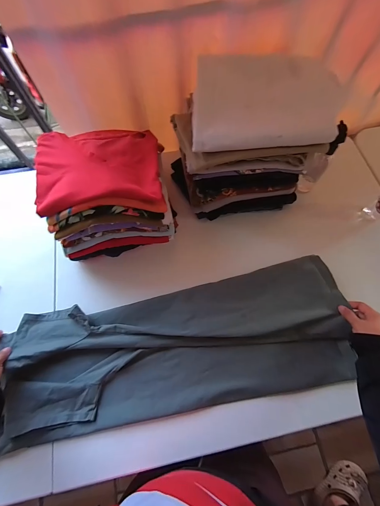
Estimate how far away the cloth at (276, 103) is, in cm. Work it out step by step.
Edges: (193, 104), (344, 102)
Real size ≈ 29.3 cm
Apparent size = √((344 - 193)² + (104 - 102)²) = 151 px
Focal length ≈ 240 px
Depth = focal length · real size / apparent size = 240 · 29.3 / 151 = 46.6 cm
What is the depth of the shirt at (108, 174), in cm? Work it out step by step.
Edges: (36, 175), (159, 170)
Real size ≈ 23.3 cm
Apparent size = √((159 - 36)² + (175 - 170)²) = 123 px
Depth = focal length · real size / apparent size = 240 · 23.3 / 123 = 45.5 cm
